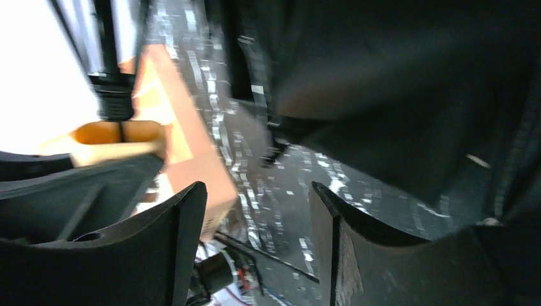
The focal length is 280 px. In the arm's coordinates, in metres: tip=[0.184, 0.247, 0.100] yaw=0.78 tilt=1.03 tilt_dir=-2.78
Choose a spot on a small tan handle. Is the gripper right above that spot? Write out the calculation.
Small tan handle: at (98, 146)
Spot straight below the gripper: (365, 146)
Error right in the image ≈ -0.065 m
Error up in the image ≈ 0.017 m
Image right, in the arm's axes = (cos(yaw), sin(yaw)) = (cos(0.78), sin(0.78)) = (0.711, 0.703)
Image up, in the arm's axes = (-sin(yaw), cos(yaw)) = (-0.703, 0.711)
Move = error right × image right + error up × image up = -0.065 × (0.711, 0.703) + 0.017 × (-0.703, 0.711) = (-0.058, -0.034) m
Goal = tip + move = (0.184, 0.247) + (-0.058, -0.034) = (0.126, 0.213) m
Distance to move = √((-0.058)² + (-0.034)²) = 0.067 m
Lined up (within 0.02 m)? 0.067 ≥ 0.02, so no
